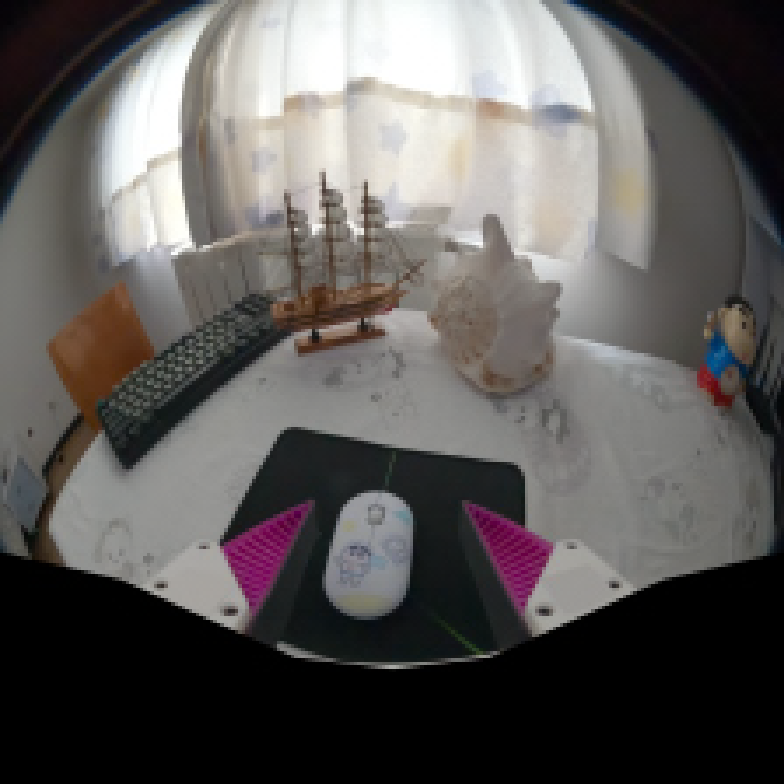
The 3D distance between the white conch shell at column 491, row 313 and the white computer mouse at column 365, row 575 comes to 29.5cm.
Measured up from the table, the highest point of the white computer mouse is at 3.4cm.
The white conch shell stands 16.1cm high.
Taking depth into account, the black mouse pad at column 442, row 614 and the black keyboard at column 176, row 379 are 38.9cm apart.
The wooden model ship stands 19.9cm high.
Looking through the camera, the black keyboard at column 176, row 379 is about 32.2cm away.
